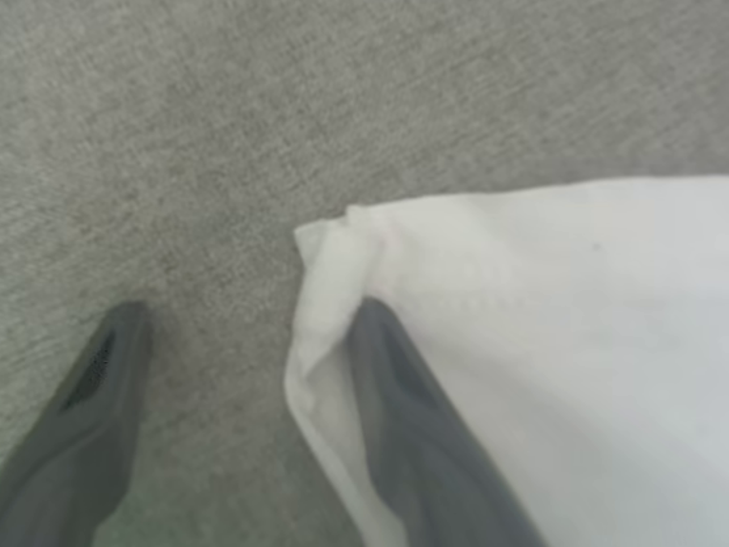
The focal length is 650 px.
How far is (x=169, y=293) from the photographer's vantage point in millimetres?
89

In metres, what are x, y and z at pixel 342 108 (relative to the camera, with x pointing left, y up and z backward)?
(0.003, 0.025, -0.097)

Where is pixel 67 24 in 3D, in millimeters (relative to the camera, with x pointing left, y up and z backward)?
(47, 40, -96)

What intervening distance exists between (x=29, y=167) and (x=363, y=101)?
2.02 inches

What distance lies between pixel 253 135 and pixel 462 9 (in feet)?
0.125

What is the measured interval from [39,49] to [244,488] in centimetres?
7.4

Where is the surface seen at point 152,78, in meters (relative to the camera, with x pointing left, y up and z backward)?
(0.033, 0.030, -0.096)

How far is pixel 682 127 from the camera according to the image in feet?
0.334

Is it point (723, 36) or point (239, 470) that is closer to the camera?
point (239, 470)

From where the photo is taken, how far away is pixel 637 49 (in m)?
0.104

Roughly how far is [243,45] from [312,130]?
18mm

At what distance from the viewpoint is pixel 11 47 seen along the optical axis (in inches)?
3.72

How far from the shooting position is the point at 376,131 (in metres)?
0.097

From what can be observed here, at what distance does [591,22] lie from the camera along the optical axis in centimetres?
10.4

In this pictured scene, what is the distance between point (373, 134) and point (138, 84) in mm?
37

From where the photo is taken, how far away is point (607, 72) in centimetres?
10.2

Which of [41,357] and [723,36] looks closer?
[41,357]

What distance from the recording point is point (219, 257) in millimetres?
91

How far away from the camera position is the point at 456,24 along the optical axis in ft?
0.334

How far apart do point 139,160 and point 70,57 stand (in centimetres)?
2.1
